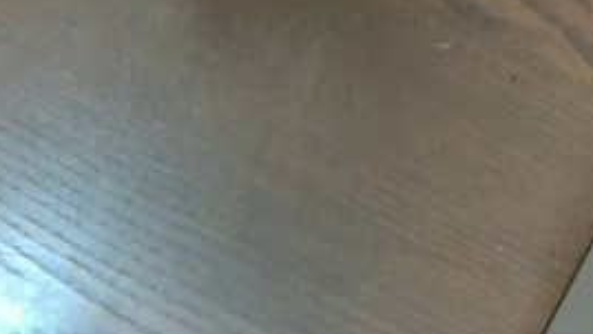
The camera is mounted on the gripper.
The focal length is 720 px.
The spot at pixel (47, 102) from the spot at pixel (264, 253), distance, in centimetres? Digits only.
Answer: 11.0
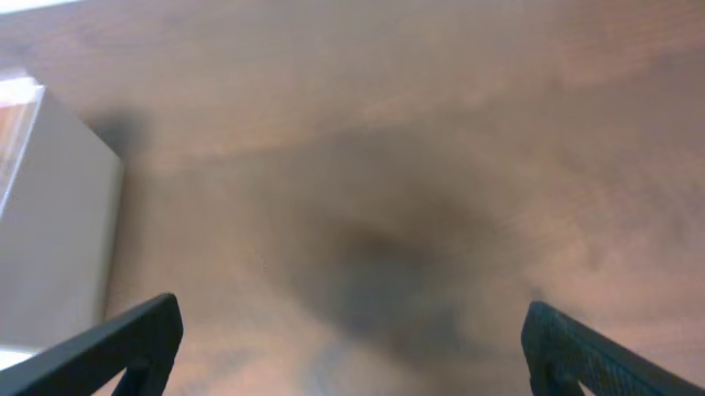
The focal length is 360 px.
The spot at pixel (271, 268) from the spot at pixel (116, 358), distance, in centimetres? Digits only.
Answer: 20.9
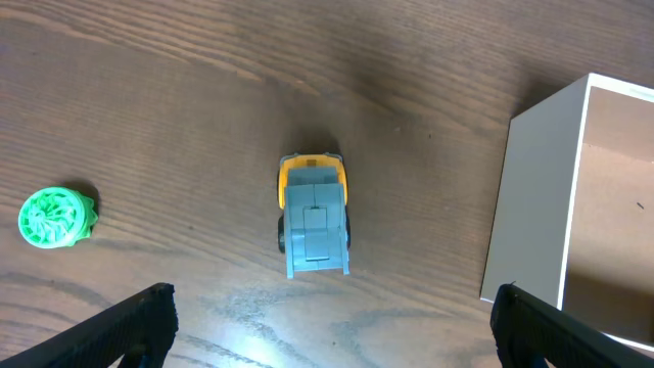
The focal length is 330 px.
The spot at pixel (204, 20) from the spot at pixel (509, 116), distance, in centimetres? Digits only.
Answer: 33.4
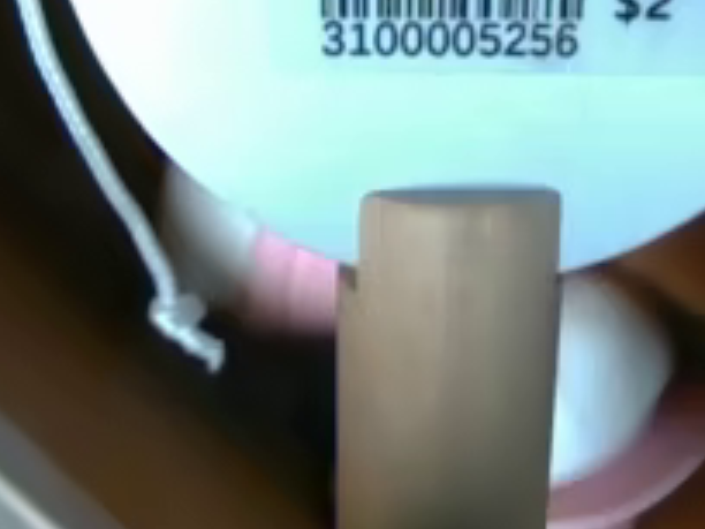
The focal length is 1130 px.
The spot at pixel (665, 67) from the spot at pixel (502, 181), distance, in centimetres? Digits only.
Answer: 1.3
